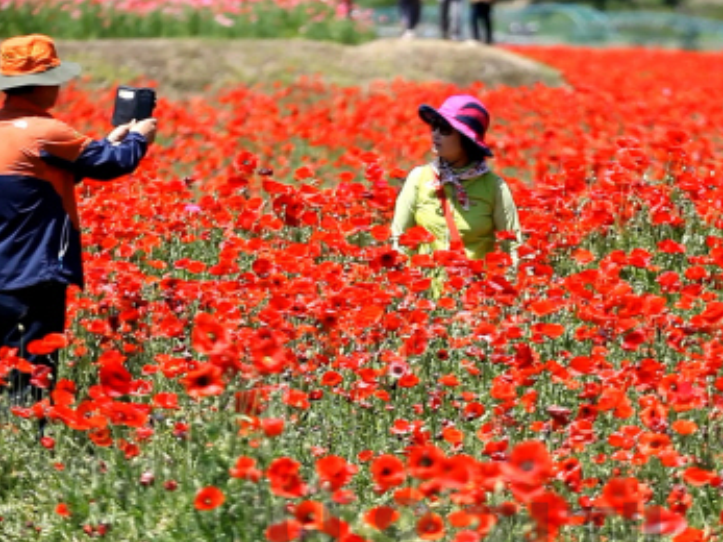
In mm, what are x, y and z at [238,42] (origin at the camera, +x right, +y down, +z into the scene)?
(-1326, -2466, 17701)

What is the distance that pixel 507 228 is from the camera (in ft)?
22.4

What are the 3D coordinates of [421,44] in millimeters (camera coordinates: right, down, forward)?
(678, -2537, 18263)

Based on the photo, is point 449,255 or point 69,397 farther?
point 449,255

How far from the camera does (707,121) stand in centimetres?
1264

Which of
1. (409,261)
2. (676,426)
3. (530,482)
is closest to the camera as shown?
(530,482)

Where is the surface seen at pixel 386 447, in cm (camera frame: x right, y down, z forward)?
(8, 58, 534)

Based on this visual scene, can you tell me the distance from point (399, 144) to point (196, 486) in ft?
21.5

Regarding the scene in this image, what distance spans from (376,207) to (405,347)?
2690 mm

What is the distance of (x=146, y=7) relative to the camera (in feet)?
69.6

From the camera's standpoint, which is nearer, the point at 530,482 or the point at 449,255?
the point at 530,482

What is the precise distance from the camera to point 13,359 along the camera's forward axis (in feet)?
16.6

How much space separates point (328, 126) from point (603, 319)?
258 inches

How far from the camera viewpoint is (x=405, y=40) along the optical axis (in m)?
18.7

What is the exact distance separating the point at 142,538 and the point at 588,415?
130 centimetres

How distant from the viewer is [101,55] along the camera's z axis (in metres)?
17.2

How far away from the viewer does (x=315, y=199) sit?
23.6 ft

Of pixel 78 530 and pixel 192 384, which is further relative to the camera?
pixel 78 530

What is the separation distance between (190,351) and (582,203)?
8.05 ft

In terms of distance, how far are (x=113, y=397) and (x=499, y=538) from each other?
112 centimetres

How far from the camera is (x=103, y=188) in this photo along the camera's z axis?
8866 millimetres

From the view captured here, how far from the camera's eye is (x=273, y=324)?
4.88 metres

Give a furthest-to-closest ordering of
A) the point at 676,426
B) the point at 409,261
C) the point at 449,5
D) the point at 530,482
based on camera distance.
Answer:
the point at 449,5
the point at 409,261
the point at 676,426
the point at 530,482
